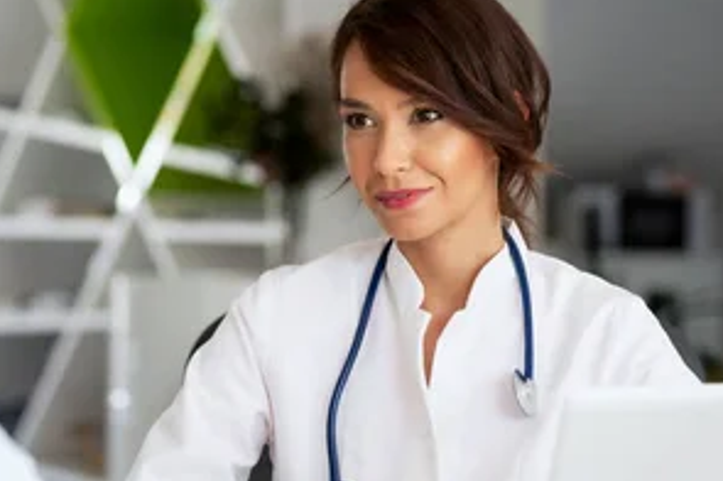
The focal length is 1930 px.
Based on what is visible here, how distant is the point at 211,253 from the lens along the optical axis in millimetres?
6320

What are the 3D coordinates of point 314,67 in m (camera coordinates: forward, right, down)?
(5.49, -0.13, -0.49)

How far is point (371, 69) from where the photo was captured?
7.52ft

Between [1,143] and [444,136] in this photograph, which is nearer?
[444,136]

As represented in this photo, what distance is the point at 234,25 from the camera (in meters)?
5.90

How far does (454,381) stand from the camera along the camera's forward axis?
2263 millimetres

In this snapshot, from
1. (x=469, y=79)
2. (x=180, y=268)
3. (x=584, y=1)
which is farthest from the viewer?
(x=584, y=1)

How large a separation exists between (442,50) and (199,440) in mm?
537

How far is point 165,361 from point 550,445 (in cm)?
321

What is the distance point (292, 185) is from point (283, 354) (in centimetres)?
323

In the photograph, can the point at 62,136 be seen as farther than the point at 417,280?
Yes

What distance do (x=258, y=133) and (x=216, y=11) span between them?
22.1 inches

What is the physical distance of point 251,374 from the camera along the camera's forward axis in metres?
2.31

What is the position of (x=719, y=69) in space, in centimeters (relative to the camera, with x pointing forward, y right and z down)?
(876, 161, -76)

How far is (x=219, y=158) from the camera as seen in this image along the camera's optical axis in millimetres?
6160

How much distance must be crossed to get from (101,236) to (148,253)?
0.54ft

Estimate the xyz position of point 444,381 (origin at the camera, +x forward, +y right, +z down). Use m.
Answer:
(2.26, 0.10, 0.17)

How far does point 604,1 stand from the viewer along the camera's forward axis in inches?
329

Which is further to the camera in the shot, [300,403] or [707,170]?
[707,170]

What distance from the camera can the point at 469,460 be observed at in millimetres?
2237

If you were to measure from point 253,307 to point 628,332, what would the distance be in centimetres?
45

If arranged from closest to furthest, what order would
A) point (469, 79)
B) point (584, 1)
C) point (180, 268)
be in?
point (469, 79), point (180, 268), point (584, 1)

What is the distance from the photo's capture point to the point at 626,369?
7.38 feet
